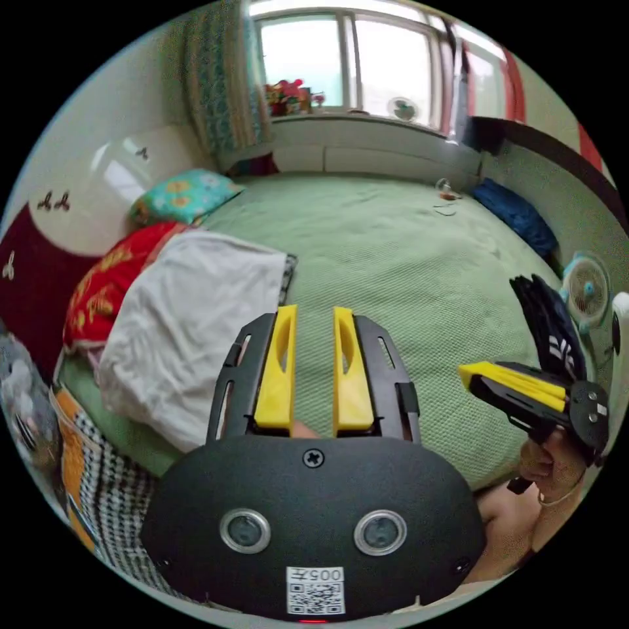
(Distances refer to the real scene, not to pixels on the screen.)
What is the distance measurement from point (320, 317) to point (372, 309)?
0.072 metres

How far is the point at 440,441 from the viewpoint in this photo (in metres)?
0.140

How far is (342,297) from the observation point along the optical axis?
10.08 inches

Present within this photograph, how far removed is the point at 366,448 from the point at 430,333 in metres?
0.217

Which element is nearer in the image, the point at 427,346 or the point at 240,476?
the point at 240,476

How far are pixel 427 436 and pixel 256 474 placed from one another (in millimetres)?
186

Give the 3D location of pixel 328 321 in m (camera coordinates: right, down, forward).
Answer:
(0.014, 0.003, 0.233)

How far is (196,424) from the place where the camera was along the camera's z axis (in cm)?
14.5

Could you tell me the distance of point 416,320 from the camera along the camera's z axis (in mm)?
230

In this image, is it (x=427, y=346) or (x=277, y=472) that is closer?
(x=277, y=472)

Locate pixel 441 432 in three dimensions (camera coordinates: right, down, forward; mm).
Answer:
(131, 120, 146)

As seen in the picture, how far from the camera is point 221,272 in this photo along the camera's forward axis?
0.837 ft

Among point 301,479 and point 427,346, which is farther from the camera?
point 427,346

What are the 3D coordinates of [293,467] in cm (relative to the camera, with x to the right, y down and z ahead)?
(-0.7, 4.4, 4.4)

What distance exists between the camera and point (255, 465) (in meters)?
0.043

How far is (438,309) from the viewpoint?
0.780 feet

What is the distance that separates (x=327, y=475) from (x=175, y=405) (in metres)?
0.194

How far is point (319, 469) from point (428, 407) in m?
0.179

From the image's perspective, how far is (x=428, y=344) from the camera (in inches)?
8.17

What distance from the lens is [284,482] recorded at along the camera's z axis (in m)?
0.040
